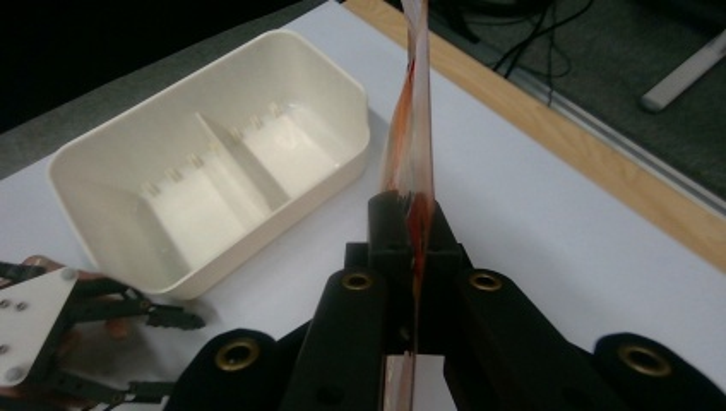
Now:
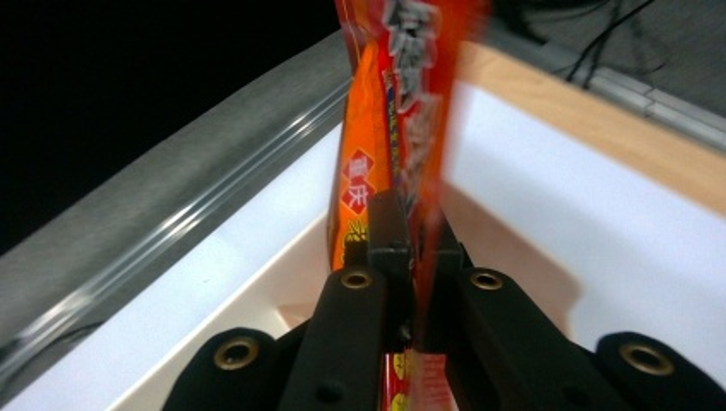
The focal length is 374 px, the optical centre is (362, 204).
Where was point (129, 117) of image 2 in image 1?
[87, 47]
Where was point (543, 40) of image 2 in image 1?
[476, 39]
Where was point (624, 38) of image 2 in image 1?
[539, 48]
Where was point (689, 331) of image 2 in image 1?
[454, 166]
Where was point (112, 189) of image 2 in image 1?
[60, 121]
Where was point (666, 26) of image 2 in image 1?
[573, 43]
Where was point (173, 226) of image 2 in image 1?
hidden
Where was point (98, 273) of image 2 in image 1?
hidden
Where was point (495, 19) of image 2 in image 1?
[440, 16]
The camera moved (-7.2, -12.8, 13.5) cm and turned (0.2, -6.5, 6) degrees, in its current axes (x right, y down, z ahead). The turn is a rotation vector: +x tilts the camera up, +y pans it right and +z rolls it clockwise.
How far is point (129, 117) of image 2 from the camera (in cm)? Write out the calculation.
In image 1: (87, 47)
Lens distortion: small
Without the rotation = (87, 47) rotated by (-0.2, 6.5, -6) degrees = (135, 85)
Parallax in y = 85 − 117 = -32 px
Pixels from centre = 85 − 204 = -119 px
Depth = (focal length × move down − pixels from centre × move ahead) / parallax = (374 × (-12.8) − (-119) × 13.5) / (-32) = (-4787.2 − (-1606.5)) / (-32) = -3180.7 / (-32) = 99.4 cm
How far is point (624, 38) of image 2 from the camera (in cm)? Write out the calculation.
In image 1: (539, 48)
Lens distortion: small
Without the rotation = (539, 48) rotated by (-0.2, 6.5, -6) degrees = (575, 19)
Parallax in x = 575 − 624 = -49 px
Pixels from centre = 575 − 362 = 213 px
Depth = (focal length × move right − pixels from centre × move ahead) / parallax = (374 × (-7.2) − 213 × 13.5) / (-49) = (-2692.8 − 2875.5) / (-49) = -5568.3 / (-49) = 113.6 cm
